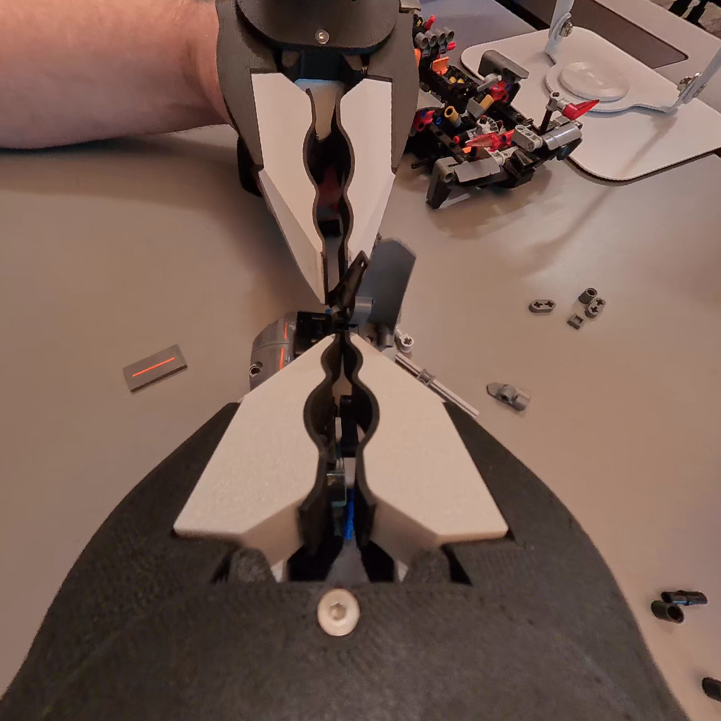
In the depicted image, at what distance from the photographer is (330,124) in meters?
0.186

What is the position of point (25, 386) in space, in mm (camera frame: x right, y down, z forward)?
(-188, 15, 187)

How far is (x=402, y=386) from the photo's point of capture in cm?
10.1

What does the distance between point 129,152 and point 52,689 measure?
1.163ft

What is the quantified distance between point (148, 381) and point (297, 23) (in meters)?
0.186

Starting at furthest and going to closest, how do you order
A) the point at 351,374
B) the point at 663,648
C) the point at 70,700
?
the point at 663,648 > the point at 351,374 > the point at 70,700

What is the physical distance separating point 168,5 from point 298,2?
0.447 feet

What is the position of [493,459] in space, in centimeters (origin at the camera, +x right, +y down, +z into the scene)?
(3.0, 2.2, 8.0)

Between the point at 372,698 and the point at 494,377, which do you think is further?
the point at 494,377

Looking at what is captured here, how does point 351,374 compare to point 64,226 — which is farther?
point 64,226

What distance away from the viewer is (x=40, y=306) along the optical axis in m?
0.211

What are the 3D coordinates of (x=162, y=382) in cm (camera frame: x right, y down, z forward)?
(-11.3, 1.3, 19.4)

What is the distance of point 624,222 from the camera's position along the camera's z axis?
0.905 feet

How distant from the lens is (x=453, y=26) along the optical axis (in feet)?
1.343

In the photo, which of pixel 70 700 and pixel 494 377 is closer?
pixel 70 700

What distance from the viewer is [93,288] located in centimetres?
22.0

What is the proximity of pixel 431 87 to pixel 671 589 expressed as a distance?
362mm

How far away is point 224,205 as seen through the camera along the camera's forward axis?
26.2 centimetres

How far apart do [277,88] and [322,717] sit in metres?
0.202

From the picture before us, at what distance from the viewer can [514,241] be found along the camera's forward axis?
0.261 meters

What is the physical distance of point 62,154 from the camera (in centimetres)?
27.7

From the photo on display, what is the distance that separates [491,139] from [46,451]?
313 millimetres

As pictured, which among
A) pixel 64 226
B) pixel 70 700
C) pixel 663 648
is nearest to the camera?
pixel 70 700
